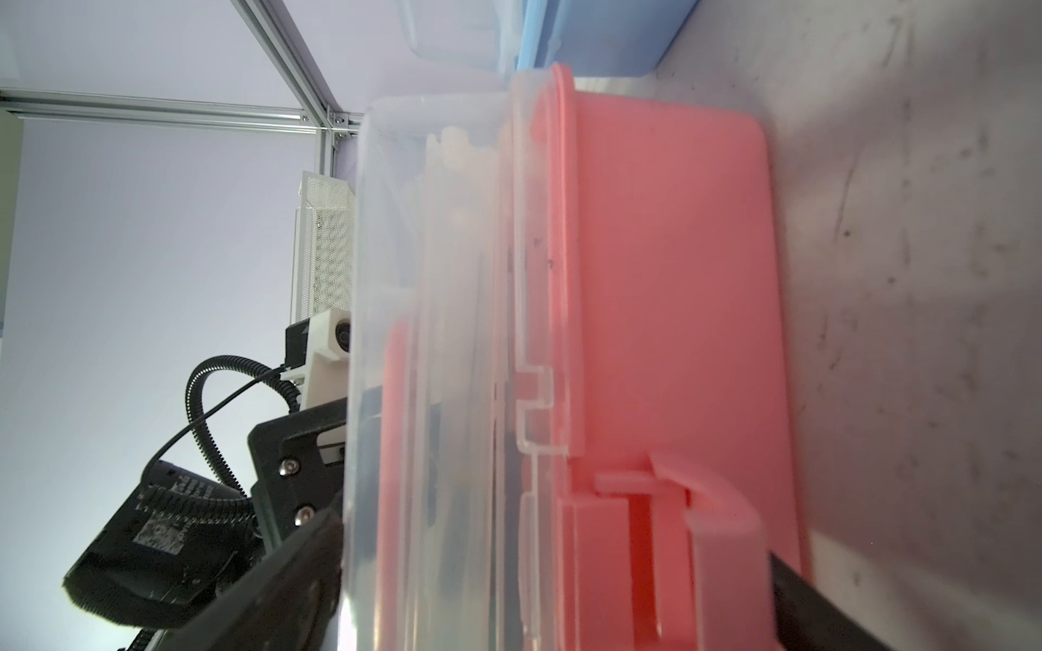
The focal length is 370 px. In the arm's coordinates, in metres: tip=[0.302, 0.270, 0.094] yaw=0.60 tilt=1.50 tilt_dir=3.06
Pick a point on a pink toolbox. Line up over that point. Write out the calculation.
Pink toolbox: pixel (577, 412)
Going straight down, the gripper lands at: (781, 523)
Error right in the image ≈ 0.017 m (measured parallel to the ground, though from here the point appears left of the landing spot)
Error up in the image ≈ 0.027 m
Image right, in the arm's axes = (cos(yaw), sin(yaw)) = (cos(0.60), sin(0.60)) = (0.825, 0.565)
Image up, in the arm's axes = (-sin(yaw), cos(yaw)) = (-0.565, 0.825)
Move = error right × image right + error up × image up = 0.017 × (0.825, 0.565) + 0.027 × (-0.565, 0.825) = (-0.001, 0.032) m
Goal = tip + move = (0.302, 0.270) + (-0.001, 0.032) = (0.301, 0.302) m
Distance to move = √((-0.001)² + 0.032²) = 0.032 m
Lined up before the move (within 0.02 m)? 0.032 ≥ 0.02, so no
